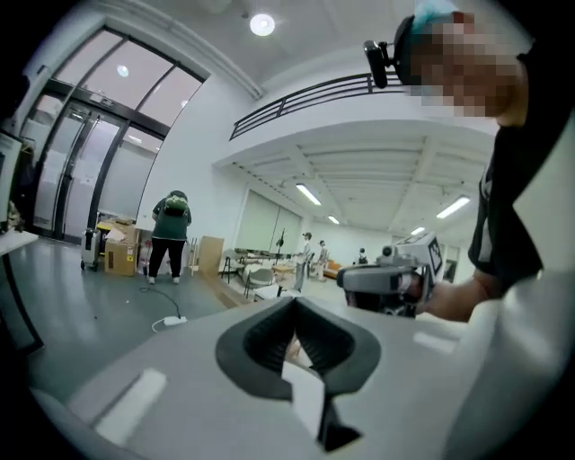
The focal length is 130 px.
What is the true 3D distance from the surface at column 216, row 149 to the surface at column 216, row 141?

0.2 metres

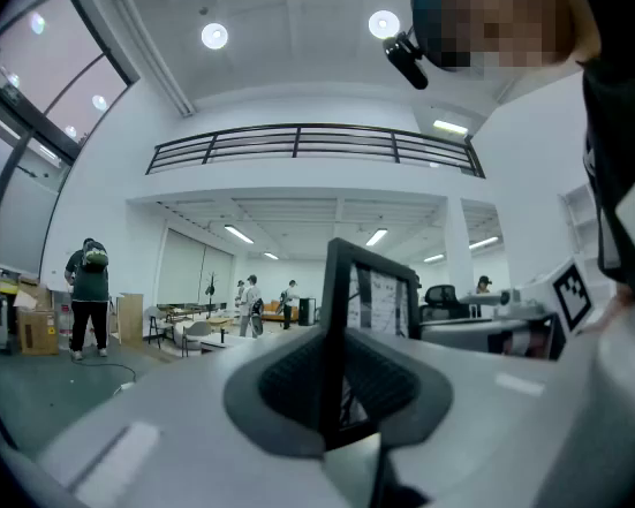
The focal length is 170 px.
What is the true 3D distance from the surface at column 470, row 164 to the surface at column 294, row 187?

3.1 metres

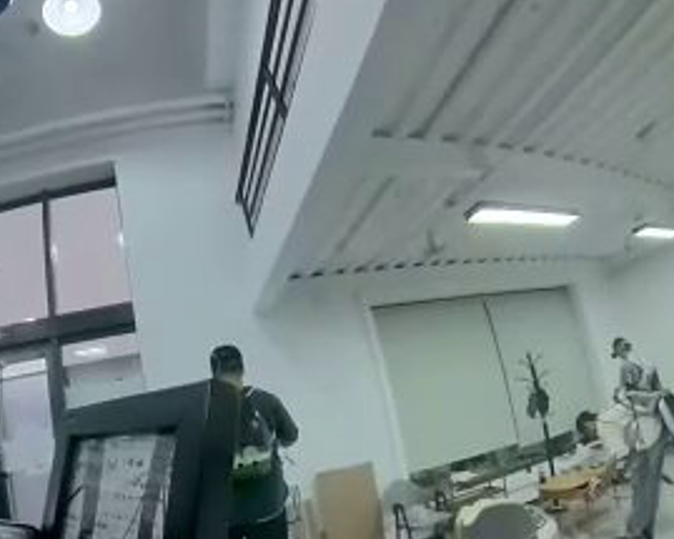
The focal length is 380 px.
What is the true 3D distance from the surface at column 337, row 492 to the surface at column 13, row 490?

3.2 metres

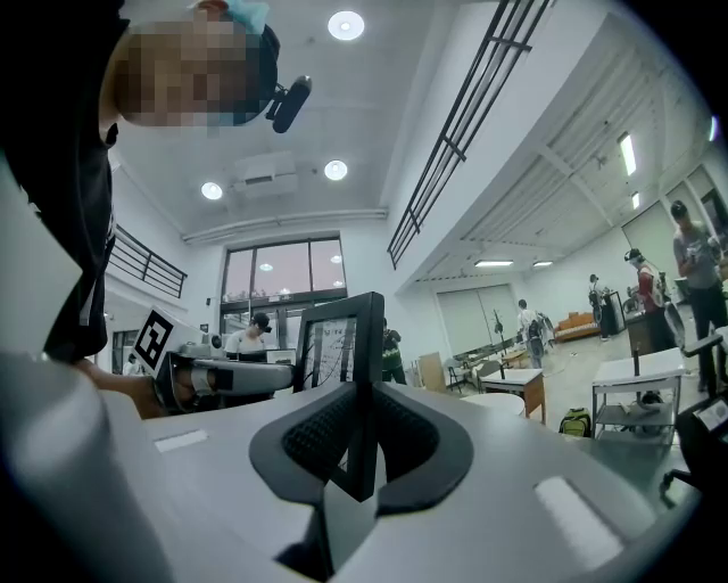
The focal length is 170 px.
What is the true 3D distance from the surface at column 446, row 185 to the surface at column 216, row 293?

5.5 metres

